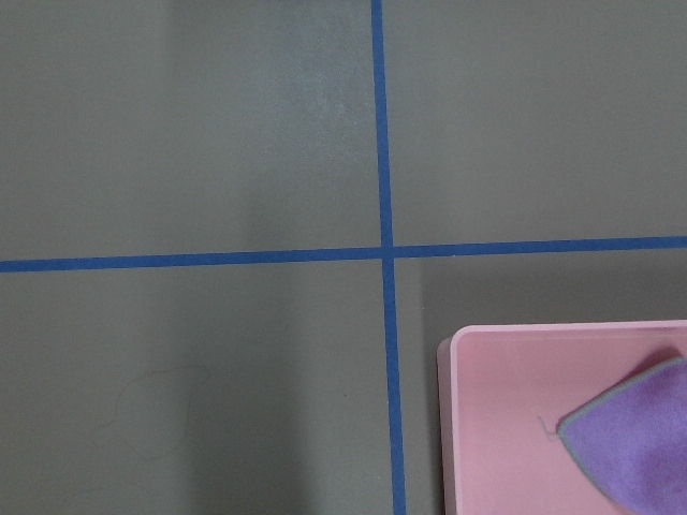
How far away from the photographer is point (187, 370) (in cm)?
41.0

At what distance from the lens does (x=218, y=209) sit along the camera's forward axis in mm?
435

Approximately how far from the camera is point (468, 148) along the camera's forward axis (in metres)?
0.444

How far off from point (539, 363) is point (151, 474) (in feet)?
1.076

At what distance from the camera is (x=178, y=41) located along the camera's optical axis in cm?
46.1

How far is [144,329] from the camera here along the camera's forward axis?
41.6 cm

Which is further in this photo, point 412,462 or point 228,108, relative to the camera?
point 228,108

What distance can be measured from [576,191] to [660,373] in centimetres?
16.5

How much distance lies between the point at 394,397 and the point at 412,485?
0.229 ft

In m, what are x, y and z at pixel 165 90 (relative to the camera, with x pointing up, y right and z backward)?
(0.151, -0.164, -0.453)

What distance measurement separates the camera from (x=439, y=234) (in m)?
0.432

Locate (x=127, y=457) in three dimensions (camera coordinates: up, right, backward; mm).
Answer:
(-163, -176, -400)

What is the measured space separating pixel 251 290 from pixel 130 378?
0.401 feet

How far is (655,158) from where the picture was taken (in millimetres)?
442

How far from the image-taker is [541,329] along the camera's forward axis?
31.9 centimetres

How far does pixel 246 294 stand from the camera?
42.1 cm

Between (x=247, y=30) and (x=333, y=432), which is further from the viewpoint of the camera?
(x=247, y=30)

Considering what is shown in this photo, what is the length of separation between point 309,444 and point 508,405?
0.165 m

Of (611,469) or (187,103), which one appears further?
(187,103)

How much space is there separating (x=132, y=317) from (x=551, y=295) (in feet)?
1.165

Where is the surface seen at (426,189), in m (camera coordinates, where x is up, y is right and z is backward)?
(0.059, 0.072, -0.439)
